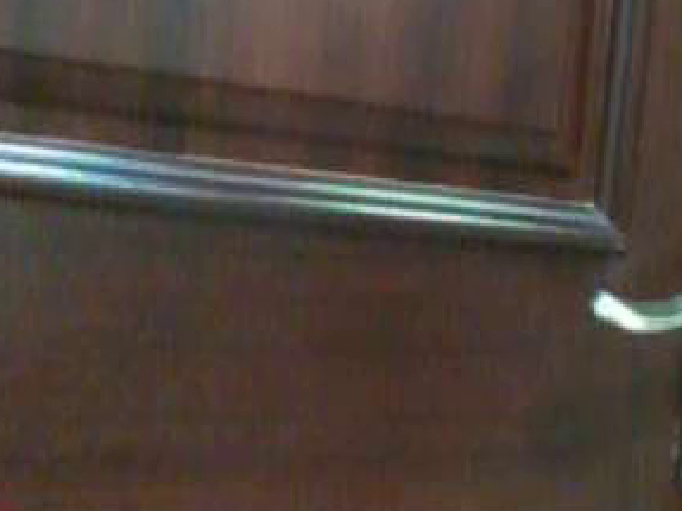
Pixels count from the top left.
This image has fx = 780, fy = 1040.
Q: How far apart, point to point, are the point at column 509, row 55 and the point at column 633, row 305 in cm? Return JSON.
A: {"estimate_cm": 12}
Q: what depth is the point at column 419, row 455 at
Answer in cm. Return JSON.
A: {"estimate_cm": 41}
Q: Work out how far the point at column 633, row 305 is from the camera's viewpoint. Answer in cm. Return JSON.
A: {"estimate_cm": 36}
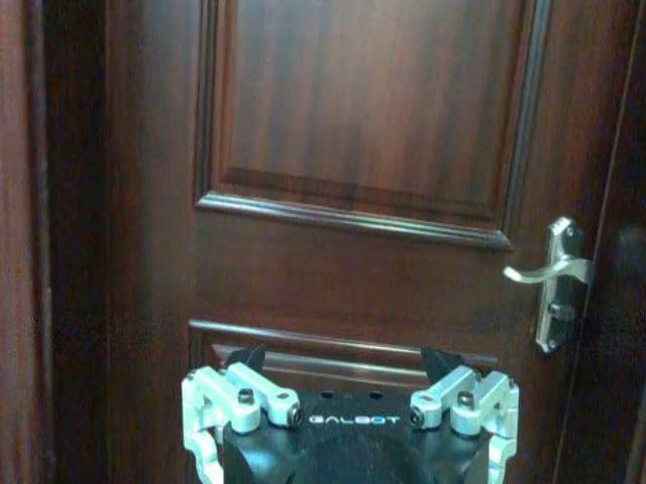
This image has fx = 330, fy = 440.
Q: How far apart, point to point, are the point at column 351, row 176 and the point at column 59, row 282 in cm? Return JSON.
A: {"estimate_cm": 37}
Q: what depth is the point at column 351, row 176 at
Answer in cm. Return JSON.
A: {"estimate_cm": 45}
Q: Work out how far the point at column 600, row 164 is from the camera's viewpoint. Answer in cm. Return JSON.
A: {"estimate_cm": 45}
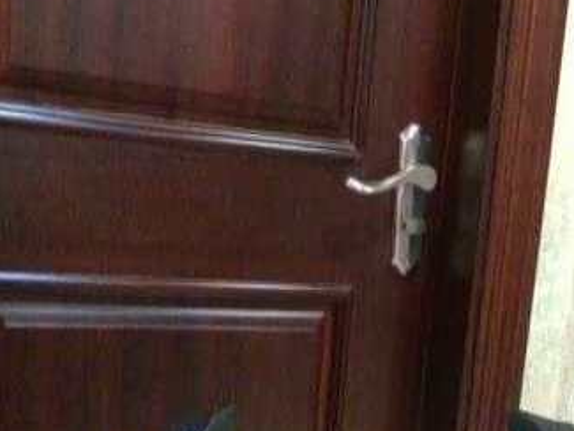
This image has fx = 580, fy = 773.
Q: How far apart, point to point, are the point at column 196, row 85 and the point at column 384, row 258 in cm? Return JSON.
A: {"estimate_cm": 29}
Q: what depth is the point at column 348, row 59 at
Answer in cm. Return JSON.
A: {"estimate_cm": 71}
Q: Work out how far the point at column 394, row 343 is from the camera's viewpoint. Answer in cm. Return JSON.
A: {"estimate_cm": 77}
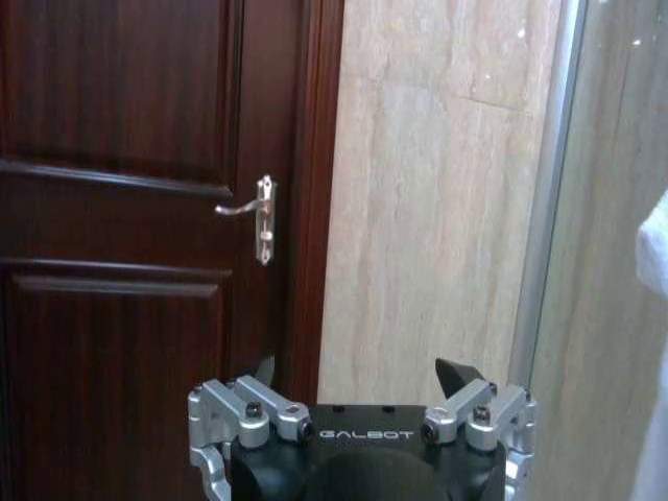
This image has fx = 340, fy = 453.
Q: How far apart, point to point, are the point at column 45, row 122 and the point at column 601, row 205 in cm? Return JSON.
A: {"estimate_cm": 125}
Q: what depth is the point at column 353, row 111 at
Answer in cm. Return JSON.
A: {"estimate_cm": 68}
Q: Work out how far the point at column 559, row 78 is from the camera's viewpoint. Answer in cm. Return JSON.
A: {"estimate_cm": 77}
